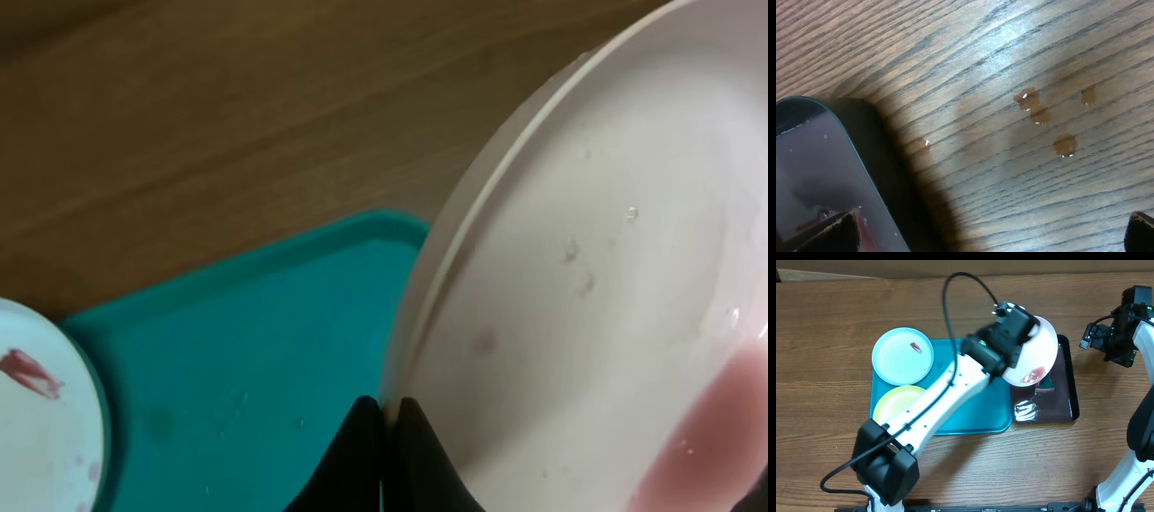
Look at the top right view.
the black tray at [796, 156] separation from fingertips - 0.164 meters
